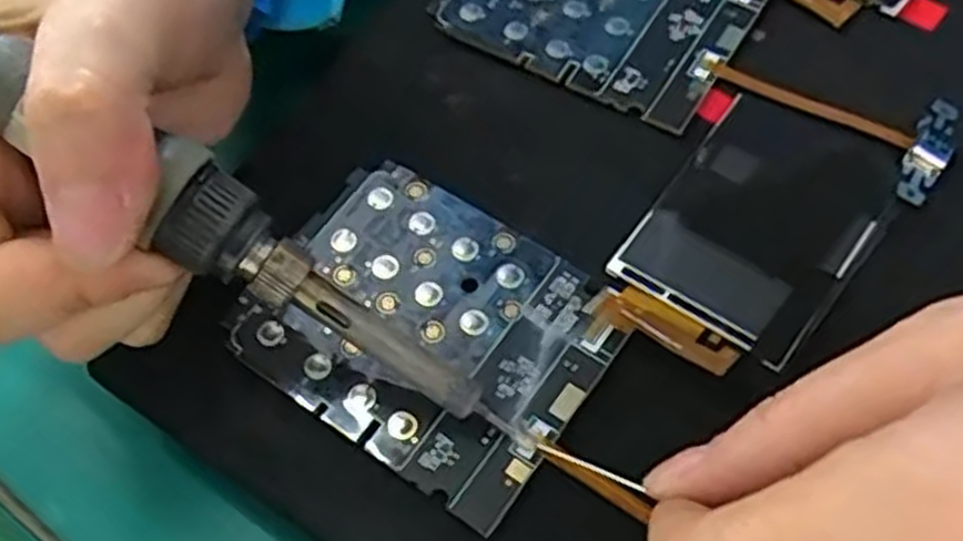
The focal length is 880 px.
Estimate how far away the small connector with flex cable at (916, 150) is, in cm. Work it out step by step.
Endpoints: (704, 55), (929, 191)
Physical size: about 6.4 cm
Size in the image = sqrt((929 - 704)^2 + (191 - 55)^2) = 263 px
Depth = focal length * physical size / size in the image = 880 * 6.4 / 263 = 21.4 cm
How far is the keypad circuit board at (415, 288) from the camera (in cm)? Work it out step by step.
Endpoints: (296, 236), (566, 429)
Physical size: about 7.4 cm
Size in the image = sqrt((566 - 296)^2 + (429 - 236)^2) = 332 px
Depth = focal length * physical size / size in the image = 880 * 7.4 / 332 = 19.6 cm
